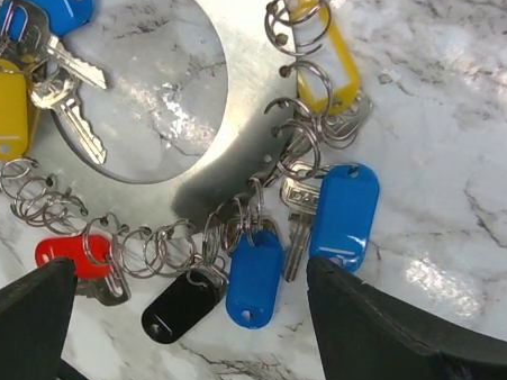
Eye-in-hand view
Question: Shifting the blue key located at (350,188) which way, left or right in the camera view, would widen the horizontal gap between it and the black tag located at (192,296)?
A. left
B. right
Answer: B. right

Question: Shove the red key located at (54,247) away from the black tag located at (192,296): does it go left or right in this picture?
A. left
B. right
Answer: A. left

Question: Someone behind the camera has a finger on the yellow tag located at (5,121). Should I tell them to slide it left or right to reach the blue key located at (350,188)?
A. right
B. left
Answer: A. right

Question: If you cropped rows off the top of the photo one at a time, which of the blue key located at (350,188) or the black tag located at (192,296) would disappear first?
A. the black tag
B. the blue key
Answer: B. the blue key

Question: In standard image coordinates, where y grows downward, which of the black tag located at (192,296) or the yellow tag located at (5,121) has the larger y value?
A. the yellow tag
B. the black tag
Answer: B. the black tag

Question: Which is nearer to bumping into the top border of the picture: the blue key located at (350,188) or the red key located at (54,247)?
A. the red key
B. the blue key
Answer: B. the blue key

